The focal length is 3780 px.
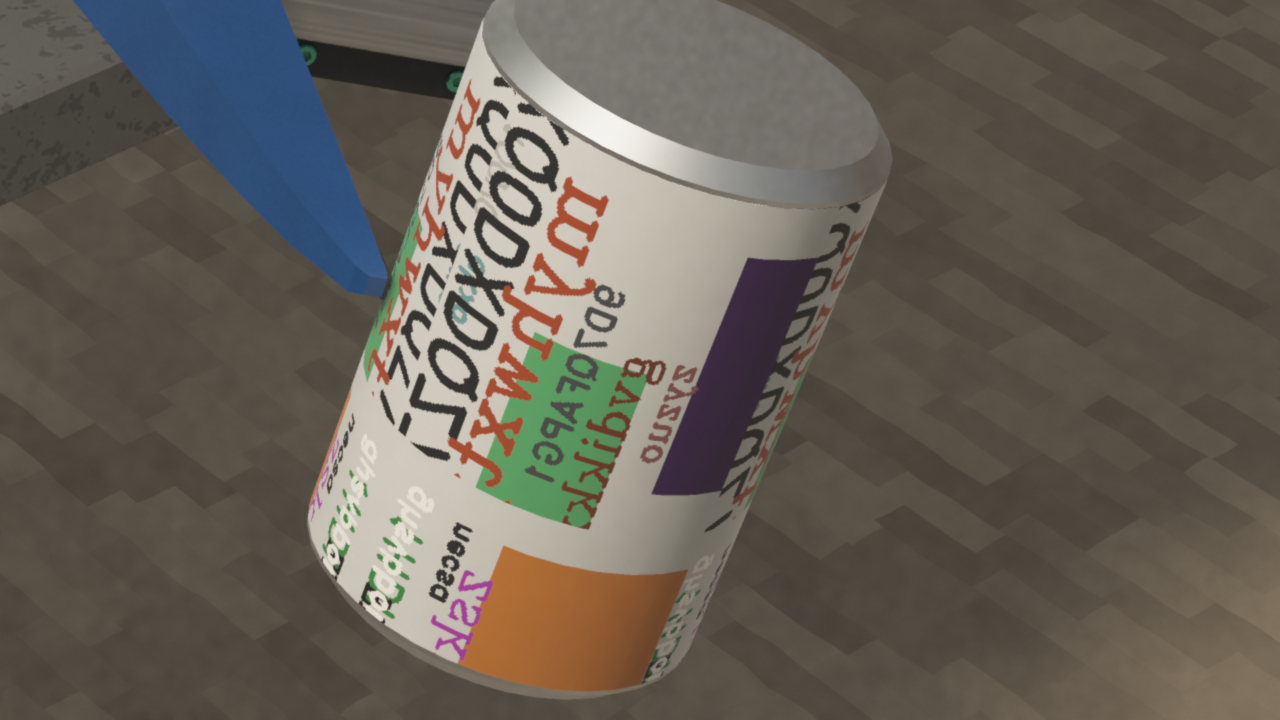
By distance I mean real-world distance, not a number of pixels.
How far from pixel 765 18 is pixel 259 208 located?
6.136 ft

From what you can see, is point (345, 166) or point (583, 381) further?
point (345, 166)

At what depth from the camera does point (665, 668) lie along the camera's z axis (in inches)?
26.63

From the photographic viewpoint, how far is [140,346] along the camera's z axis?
2.233 metres

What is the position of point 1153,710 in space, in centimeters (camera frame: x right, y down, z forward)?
(26.9, 18.4, 198.3)

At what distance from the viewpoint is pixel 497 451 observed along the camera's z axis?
2.097 feet

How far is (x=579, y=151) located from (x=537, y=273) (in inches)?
0.91

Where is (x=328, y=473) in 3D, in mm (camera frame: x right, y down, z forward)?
(-56, 20, 674)

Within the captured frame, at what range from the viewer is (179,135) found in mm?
2413

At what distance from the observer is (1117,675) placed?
2005 millimetres

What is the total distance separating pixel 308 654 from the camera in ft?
6.612

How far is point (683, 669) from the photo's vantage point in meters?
2.007

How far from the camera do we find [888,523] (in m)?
2.105

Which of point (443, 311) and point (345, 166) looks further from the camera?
point (345, 166)

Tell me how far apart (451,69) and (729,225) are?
0.178 m

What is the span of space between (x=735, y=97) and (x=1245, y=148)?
1.809 meters

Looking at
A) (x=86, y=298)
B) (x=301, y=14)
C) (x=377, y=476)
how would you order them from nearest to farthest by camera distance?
(x=377, y=476) < (x=301, y=14) < (x=86, y=298)
